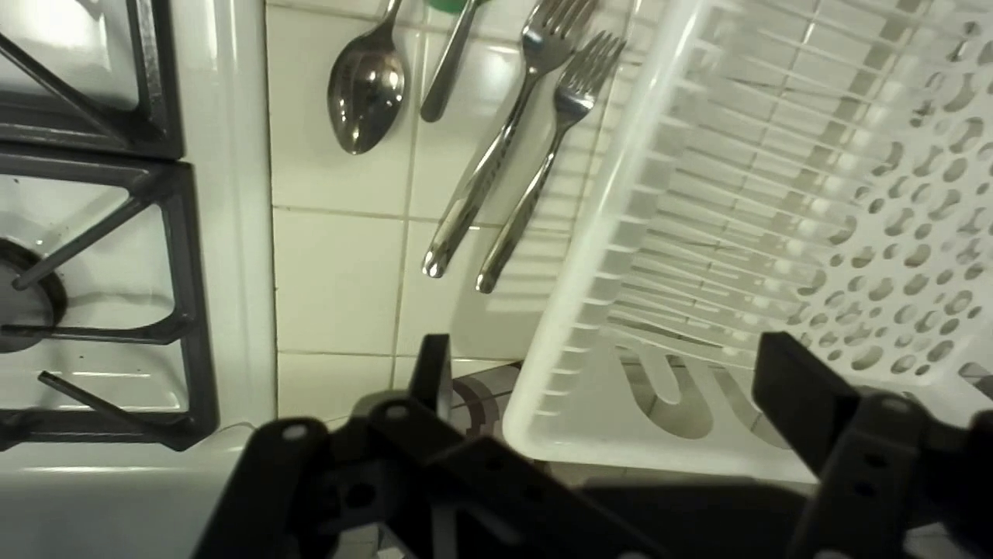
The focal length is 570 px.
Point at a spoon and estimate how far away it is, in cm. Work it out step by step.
Pixel: (367, 84)
Endpoints: (329, 80), (404, 75)
Span in pixels = √((404 − 329)² + (80 − 75)²) = 75 px
Real span ≈ 3.8 cm
Distance from the camera = focal length × real span / span in pixels = 570 × 3.8 / 75 = 28.9 cm
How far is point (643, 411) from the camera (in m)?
0.39
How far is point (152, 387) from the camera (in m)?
0.43
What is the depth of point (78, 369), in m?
0.42
